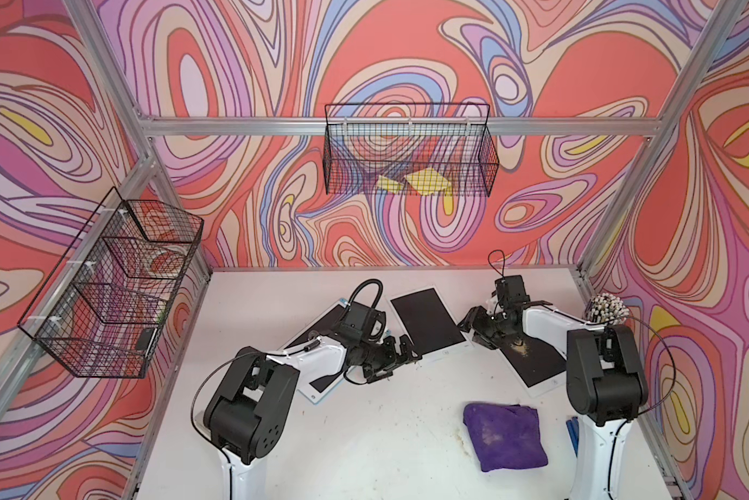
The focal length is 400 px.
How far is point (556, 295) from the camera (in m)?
1.198
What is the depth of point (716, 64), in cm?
79.2
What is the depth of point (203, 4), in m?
0.757
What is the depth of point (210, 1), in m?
0.755
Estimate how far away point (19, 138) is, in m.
0.622
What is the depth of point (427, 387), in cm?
97.5
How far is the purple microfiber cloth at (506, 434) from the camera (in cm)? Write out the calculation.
Physical size ≈ 15.6 cm
Edges: (471, 437), (541, 431)
Apparent size = √((541 − 471)² + (437 − 431)²) = 70 px
Depth = focal length × physical size / apparent size = 400 × 15.6 / 70 = 89.1 cm
